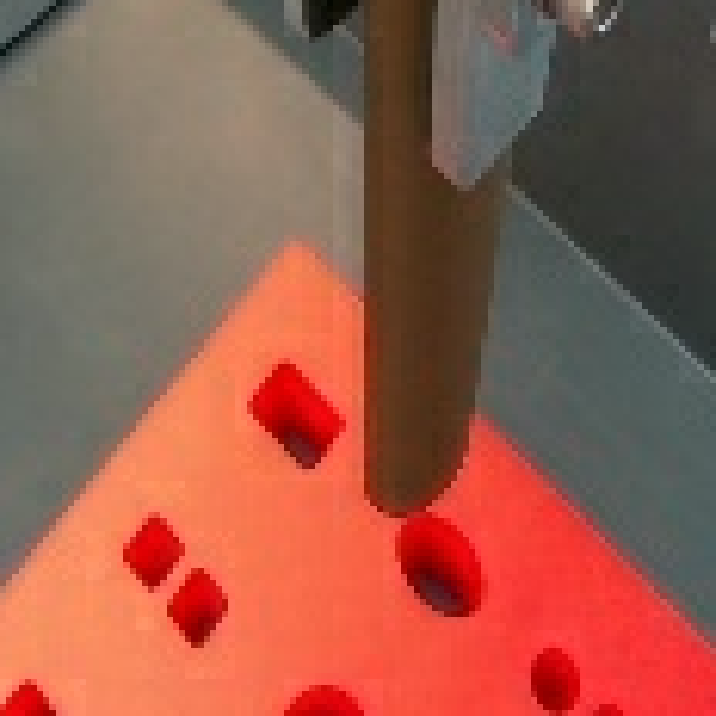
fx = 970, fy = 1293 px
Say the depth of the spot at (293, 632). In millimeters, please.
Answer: roughly 374 millimeters
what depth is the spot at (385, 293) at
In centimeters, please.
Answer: roughly 19.2 centimeters
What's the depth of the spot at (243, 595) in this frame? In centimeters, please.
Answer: roughly 37.9 centimeters
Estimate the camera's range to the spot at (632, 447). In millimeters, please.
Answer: roughly 460 millimeters
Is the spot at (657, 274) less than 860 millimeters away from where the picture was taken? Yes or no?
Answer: yes
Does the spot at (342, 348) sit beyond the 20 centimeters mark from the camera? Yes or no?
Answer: yes
